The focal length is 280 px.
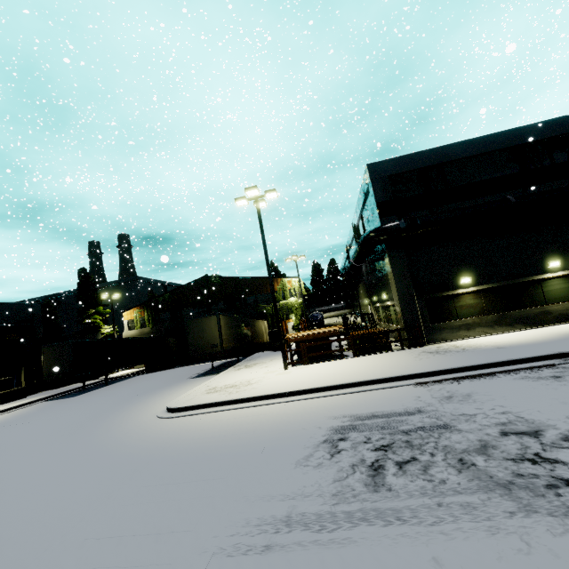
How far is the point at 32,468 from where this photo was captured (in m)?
8.12

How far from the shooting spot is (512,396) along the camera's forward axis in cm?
715

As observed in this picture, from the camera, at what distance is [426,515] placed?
3.81 meters

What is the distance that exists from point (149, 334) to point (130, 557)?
3662 cm

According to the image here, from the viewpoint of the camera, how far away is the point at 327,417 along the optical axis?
7996mm

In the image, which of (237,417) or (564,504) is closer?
(564,504)

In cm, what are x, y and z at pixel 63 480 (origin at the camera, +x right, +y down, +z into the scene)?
(-541, 480, 696)

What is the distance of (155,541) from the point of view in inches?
167

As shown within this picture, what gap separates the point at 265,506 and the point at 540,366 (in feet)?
31.3

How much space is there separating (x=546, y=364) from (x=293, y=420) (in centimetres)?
816

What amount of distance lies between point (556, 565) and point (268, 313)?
3235cm

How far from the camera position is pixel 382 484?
4621 millimetres

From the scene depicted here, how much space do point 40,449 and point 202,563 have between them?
9833mm

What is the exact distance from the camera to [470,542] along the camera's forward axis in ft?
10.8

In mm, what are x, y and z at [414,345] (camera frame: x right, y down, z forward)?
(7236, 3383, 15805)

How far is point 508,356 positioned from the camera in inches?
385

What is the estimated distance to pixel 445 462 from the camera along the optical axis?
4.91m

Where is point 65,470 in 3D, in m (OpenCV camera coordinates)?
(-5.83, 4.95, 7.56)

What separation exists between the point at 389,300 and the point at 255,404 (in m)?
12.5

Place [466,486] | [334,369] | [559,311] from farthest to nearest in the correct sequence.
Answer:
[559,311] > [334,369] > [466,486]

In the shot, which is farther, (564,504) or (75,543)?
(75,543)

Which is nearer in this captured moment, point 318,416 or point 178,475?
point 178,475

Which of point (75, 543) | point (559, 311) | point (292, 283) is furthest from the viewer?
point (292, 283)
